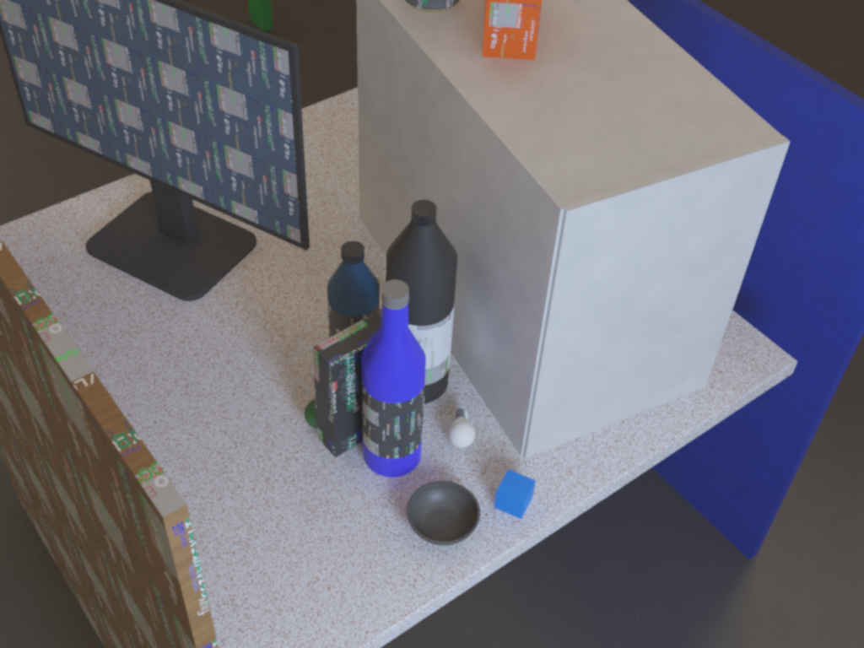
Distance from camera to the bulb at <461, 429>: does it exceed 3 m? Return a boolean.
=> false
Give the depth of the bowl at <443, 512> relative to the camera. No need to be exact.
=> approx. 1.3 m
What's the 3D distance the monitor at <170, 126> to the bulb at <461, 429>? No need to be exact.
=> approx. 0.6 m
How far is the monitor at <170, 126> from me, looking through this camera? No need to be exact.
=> approx. 1.5 m
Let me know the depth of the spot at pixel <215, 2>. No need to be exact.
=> approx. 3.4 m
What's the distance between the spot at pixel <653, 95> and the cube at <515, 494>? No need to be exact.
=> approx. 0.5 m
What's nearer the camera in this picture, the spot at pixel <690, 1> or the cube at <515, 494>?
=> the cube at <515, 494>
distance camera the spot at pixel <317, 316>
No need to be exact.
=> approx. 1.6 m
